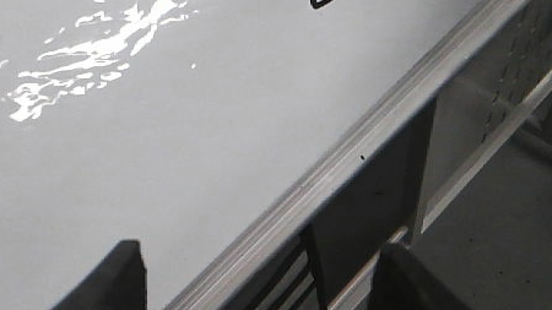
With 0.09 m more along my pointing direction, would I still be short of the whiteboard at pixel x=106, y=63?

yep

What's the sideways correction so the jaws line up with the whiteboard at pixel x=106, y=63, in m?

0.06 left

